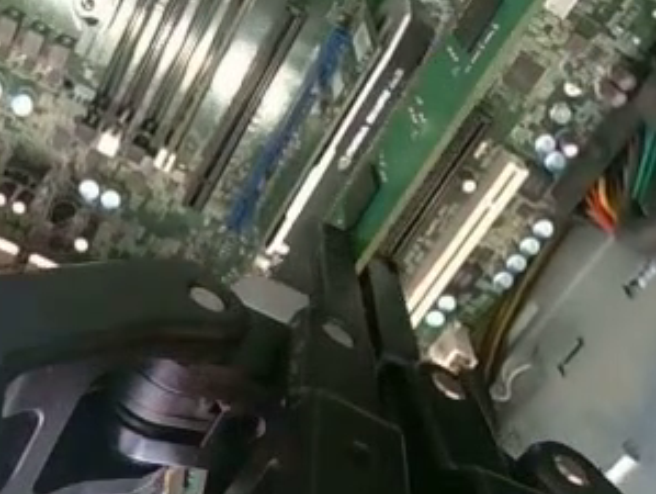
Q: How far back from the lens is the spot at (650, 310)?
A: 11.6 inches.
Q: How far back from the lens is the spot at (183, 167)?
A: 13.8 inches.
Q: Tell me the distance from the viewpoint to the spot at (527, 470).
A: 4.8 inches.
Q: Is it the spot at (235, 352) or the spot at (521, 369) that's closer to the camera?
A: The spot at (235, 352).
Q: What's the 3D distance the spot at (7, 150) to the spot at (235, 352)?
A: 10.2 inches.
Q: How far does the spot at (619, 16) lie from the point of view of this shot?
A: 12.9 inches.
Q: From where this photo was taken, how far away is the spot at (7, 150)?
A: 13.7 inches.
